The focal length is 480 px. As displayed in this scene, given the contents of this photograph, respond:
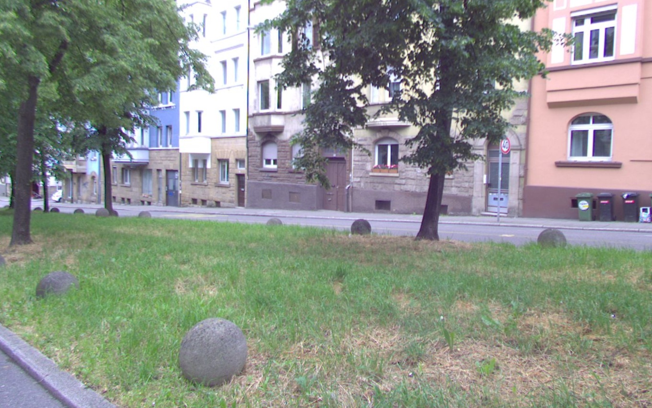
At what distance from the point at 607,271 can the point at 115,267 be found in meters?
7.04

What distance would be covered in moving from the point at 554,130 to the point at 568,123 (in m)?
0.51

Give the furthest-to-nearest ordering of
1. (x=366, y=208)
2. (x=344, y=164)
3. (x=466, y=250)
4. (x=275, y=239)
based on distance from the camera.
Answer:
(x=344, y=164)
(x=366, y=208)
(x=275, y=239)
(x=466, y=250)

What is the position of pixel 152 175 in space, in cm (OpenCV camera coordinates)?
(-1408, -231, 3989)

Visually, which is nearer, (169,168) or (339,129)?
(339,129)

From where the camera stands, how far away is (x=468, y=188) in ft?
63.5

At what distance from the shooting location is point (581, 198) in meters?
15.6

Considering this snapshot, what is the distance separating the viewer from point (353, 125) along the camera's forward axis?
8.67 metres

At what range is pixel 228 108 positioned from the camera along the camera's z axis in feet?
104

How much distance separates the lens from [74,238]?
39.9 ft

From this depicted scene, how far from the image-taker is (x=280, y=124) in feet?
90.8

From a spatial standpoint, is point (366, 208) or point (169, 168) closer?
point (366, 208)

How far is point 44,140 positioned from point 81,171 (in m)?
28.9

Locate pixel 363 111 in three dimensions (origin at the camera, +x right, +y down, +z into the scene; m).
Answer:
(0.63, -1.54, 8.09)

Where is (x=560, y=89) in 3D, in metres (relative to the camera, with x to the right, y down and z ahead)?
(8.29, -3.94, 16.35)

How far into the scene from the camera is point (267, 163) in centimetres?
3049

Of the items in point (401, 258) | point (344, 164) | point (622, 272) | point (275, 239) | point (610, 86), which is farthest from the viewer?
point (344, 164)

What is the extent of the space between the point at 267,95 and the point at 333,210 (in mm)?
9535

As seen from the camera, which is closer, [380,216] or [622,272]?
[622,272]

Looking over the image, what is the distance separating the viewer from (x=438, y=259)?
694 cm

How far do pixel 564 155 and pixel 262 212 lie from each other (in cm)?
1624

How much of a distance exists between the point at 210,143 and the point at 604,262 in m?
29.9

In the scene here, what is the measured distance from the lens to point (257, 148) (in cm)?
2953
